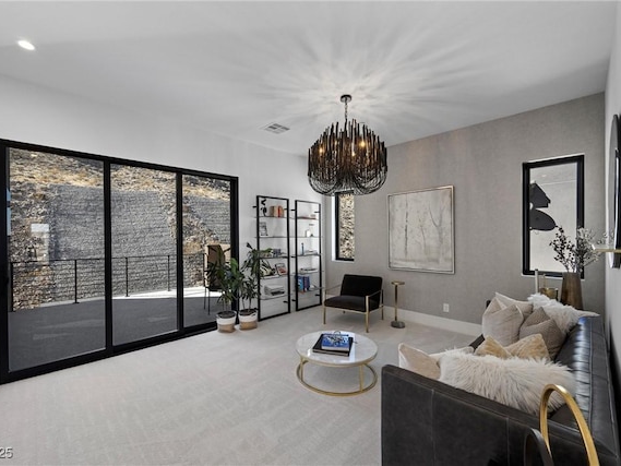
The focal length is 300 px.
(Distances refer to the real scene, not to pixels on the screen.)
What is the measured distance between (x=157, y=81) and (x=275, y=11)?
5.14 ft

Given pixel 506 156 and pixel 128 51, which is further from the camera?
pixel 506 156

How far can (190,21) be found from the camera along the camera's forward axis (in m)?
2.13

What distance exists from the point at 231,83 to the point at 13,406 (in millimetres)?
3407

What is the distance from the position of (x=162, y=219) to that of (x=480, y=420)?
4.02 m

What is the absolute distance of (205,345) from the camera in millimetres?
3813

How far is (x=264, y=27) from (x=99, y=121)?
2393mm

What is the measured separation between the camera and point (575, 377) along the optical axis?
4.98ft

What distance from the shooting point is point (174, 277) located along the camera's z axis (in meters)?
4.26

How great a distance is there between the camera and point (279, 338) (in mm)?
4077

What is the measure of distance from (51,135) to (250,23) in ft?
8.13

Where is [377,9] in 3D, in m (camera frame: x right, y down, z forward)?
(0.44, -1.50, 2.05)

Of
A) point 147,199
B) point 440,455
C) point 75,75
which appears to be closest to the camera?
point 440,455

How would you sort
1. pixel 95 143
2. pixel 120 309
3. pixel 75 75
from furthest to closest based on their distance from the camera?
pixel 120 309 > pixel 95 143 > pixel 75 75

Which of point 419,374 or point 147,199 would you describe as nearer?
point 419,374

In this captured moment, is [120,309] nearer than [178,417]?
No

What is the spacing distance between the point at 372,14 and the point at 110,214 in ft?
11.1

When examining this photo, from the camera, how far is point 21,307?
10.5 ft

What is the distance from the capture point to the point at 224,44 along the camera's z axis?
2.38m

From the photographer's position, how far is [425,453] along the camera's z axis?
4.66 ft

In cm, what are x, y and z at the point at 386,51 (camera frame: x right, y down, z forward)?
(61, -147, 250)

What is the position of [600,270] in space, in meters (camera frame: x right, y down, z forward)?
(3.15, 0.40, 3.43)

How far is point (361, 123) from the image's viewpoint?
405 centimetres
